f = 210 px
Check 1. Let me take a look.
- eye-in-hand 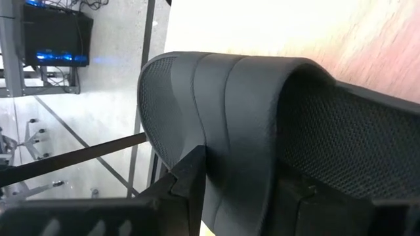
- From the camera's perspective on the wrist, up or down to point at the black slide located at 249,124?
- up
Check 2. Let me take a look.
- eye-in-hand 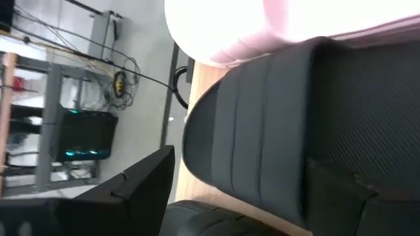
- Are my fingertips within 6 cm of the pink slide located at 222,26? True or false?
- false
